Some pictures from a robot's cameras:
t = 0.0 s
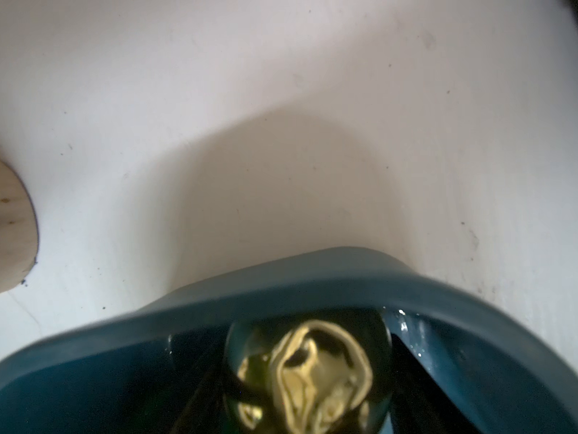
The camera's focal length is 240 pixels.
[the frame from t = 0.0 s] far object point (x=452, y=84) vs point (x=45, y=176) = point (x=45, y=176)
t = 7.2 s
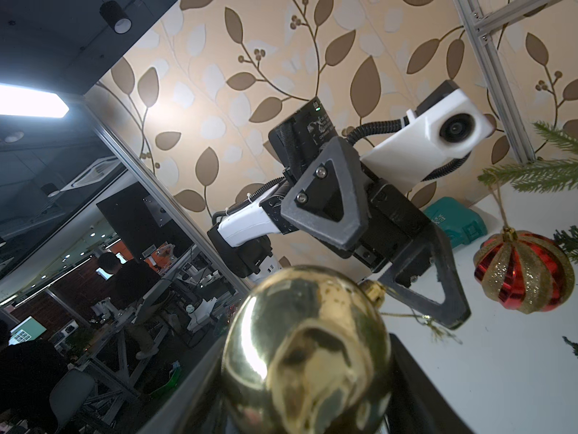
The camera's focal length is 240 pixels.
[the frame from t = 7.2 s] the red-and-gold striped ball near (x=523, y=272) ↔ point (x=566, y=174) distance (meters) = 0.087
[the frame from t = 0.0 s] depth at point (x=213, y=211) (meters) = 0.115
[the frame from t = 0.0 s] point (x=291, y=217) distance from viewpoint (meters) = 0.110
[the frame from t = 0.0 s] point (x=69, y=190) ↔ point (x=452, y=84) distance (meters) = 0.184
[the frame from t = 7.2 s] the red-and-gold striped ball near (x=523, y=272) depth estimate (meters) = 0.217
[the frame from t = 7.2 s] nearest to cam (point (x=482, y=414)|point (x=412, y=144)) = point (x=412, y=144)
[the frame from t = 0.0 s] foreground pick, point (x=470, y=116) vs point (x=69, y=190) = point (x=470, y=116)
